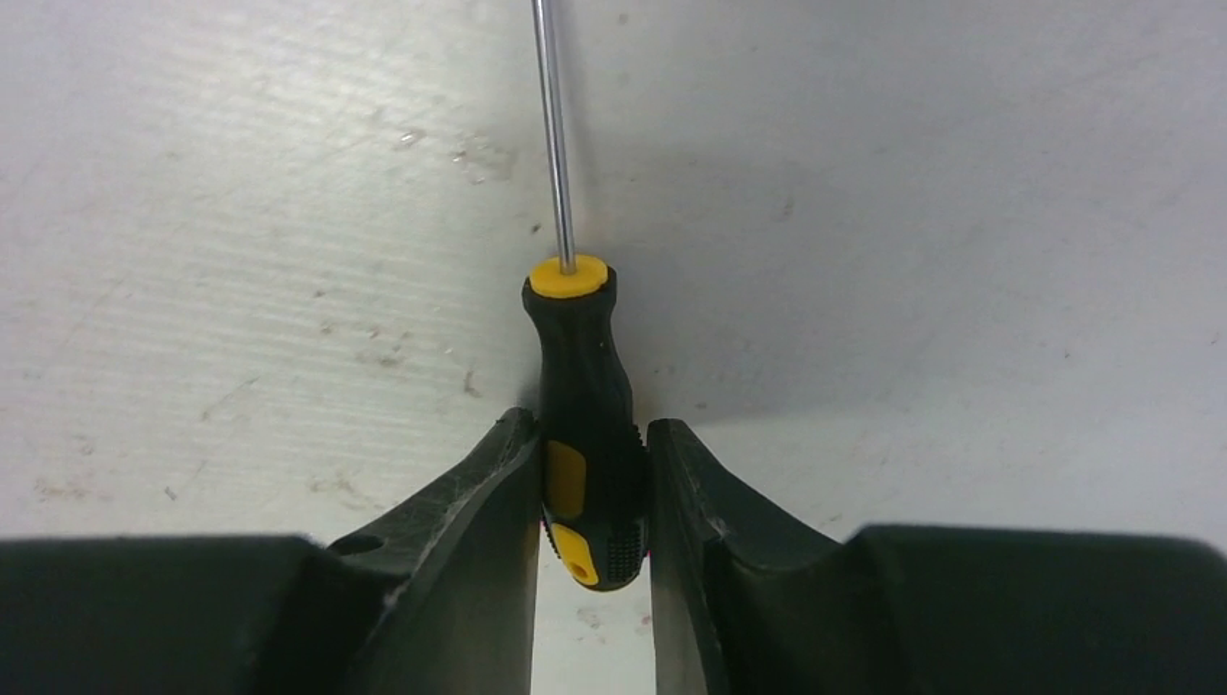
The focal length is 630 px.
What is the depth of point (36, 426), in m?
0.151
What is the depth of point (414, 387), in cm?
14.6
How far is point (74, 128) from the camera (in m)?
0.106
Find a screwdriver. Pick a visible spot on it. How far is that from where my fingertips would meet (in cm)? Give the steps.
Where the fingertips would meet: pixel (595, 424), depth ≈ 14.9 cm
Screwdriver: pixel (593, 491), depth ≈ 13.3 cm
Ahead = object depth − fingertip depth = 13.3 − 14.9 = -1.6 cm
Right of the fingertips ≈ 0.0 cm
Down from the fingertips ≈ 1.2 cm
Total distance = √(ahead² + right² + down²) = √((-1.6)² + 0.0² + 1.2²) = 2.0 cm
